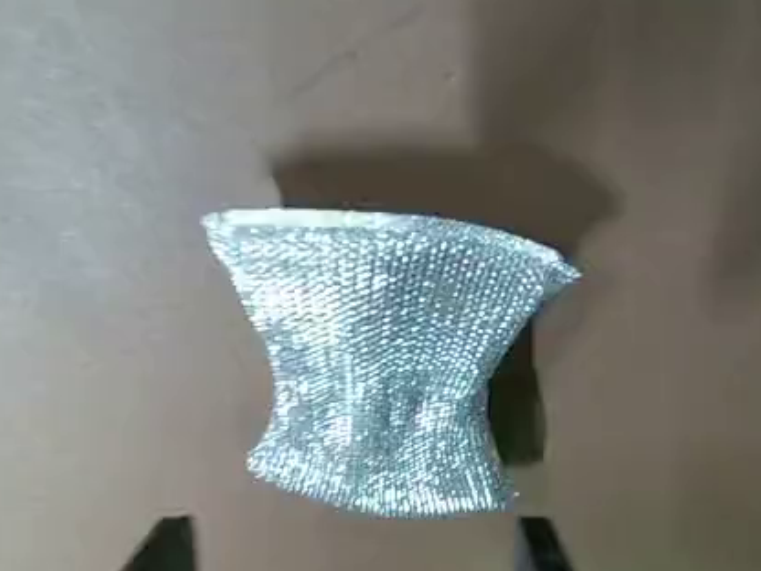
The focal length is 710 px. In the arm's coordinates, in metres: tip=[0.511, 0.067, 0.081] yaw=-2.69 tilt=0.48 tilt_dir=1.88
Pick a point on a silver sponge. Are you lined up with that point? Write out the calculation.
Silver sponge: pixel (386, 317)
Going straight down, the gripper lands at: (381, 379)
Offset right in the picture ≈ 0.003 m
Offset up in the picture ≈ 0.022 m
Picture right, in the arm's axes = (cos(yaw), sin(yaw)) = (cos(-2.69), sin(-2.69)) = (-0.900, -0.436)
Picture up, in the arm's axes = (-sin(yaw), cos(yaw)) = (0.436, -0.900)
Move = offset right × picture right + offset up × picture up = 0.003 × (-0.900, -0.436) + 0.022 × (0.436, -0.900) = (0.007, -0.021) m
Goal = tip + move = (0.511, 0.067) + (0.007, -0.021) = (0.518, 0.046) m
Distance to move = √(0.007² + (-0.021)²) = 0.022 m
Lined up (within 0.02 m)? 0.022 ≥ 0.02, so no
